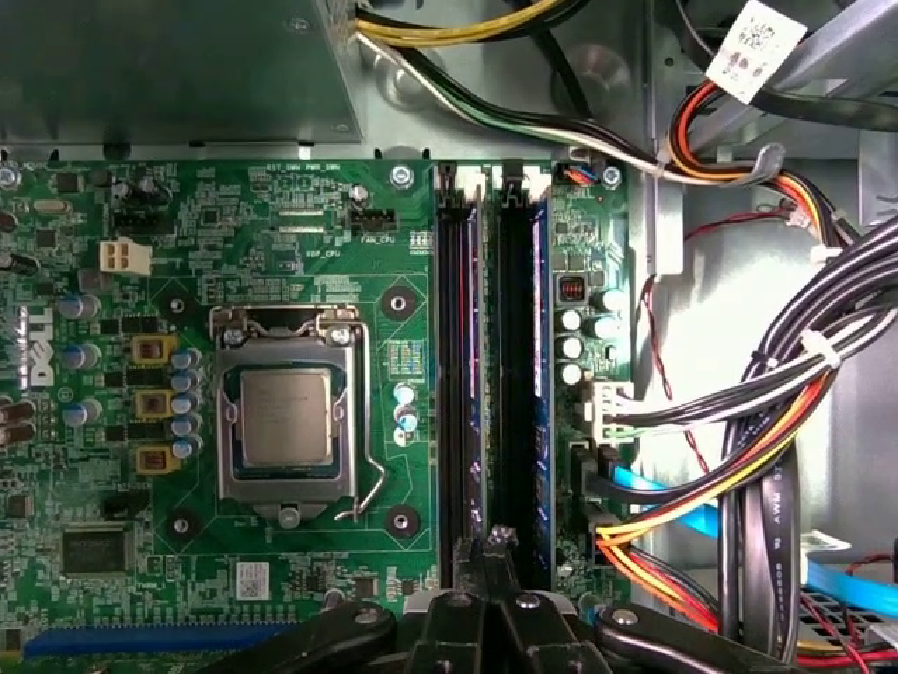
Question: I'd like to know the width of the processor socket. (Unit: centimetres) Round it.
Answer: ~3 centimetres

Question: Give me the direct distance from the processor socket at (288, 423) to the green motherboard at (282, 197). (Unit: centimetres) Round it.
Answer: ~8 centimetres

